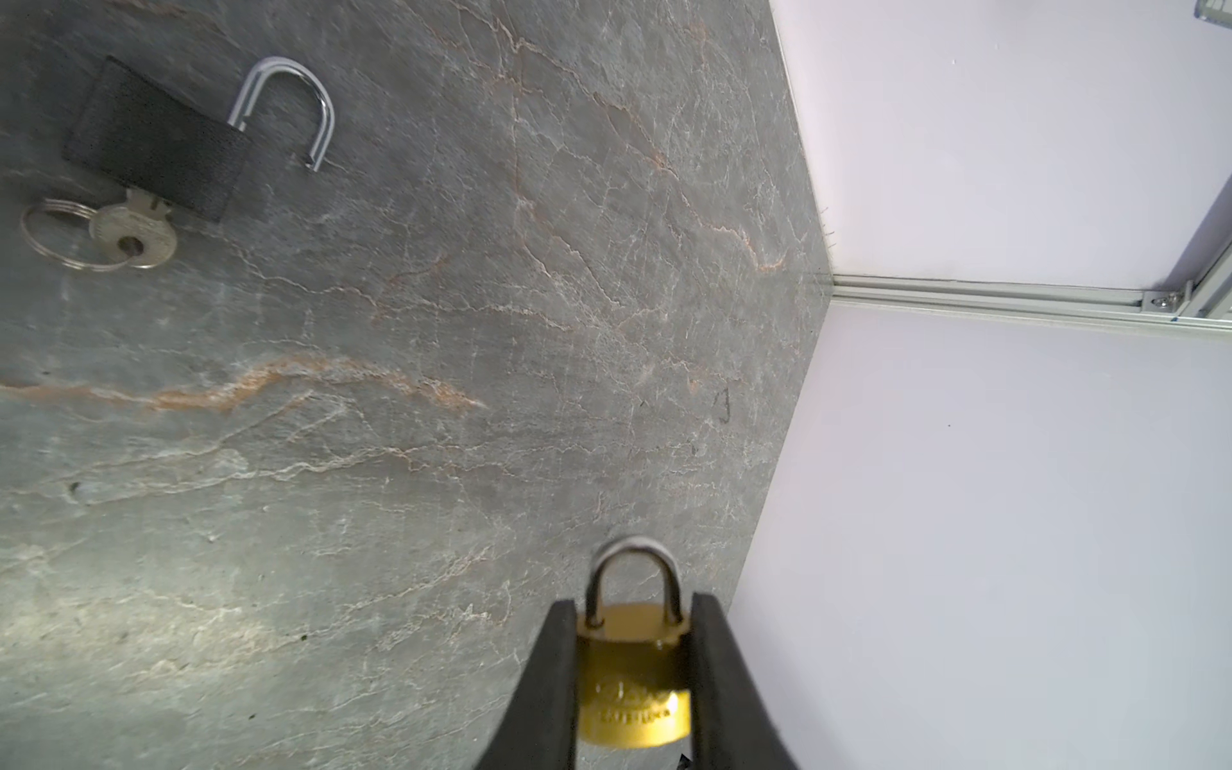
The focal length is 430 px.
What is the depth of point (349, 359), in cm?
17.9
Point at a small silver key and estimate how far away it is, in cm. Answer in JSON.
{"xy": [130, 228], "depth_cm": 12.5}
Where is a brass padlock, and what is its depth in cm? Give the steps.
Position in the image: (631, 637)
Edges: (577, 642), (687, 641)
Apparent size = sqrt((687 - 577)**2 + (642 - 641)**2) = 110 px
Actual size ~ 2.1 cm
Distance = focal length * actual size / apparent size = 430 * 2.1 / 110 = 8.2 cm
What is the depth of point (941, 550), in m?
0.545
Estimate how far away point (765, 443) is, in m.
0.582
